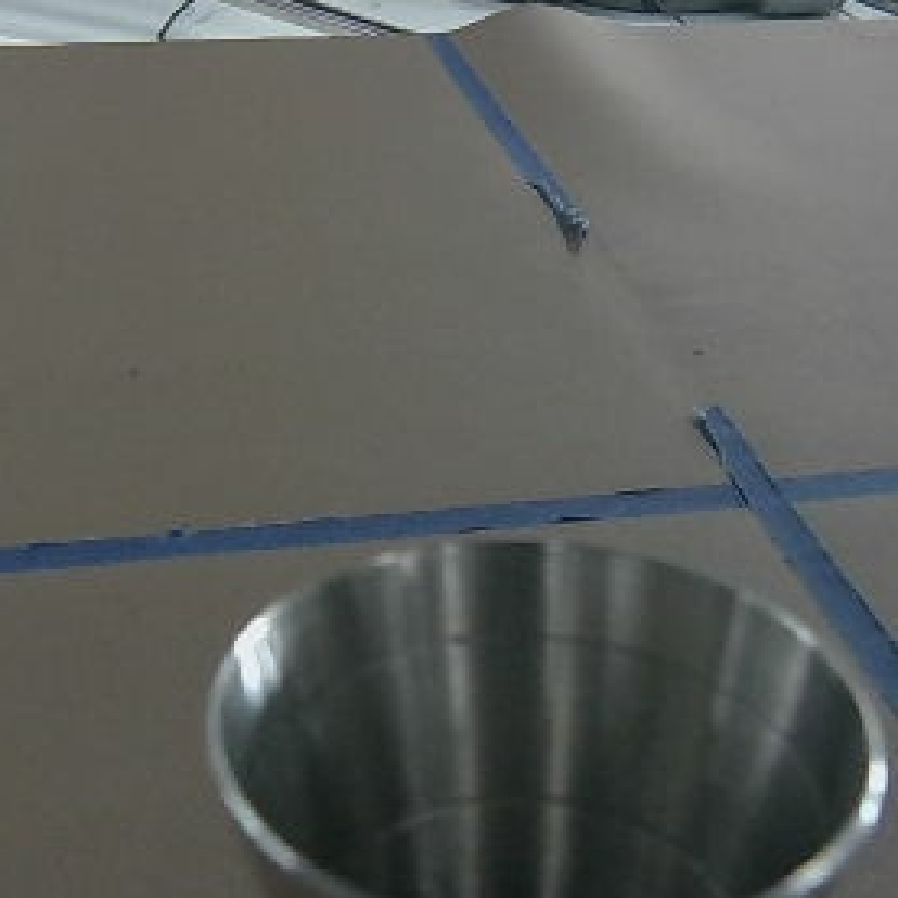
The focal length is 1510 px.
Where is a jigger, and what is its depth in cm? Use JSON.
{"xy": [544, 785], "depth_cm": 18.8}
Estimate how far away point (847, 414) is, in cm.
39.0
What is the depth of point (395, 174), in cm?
53.7
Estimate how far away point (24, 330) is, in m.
0.423
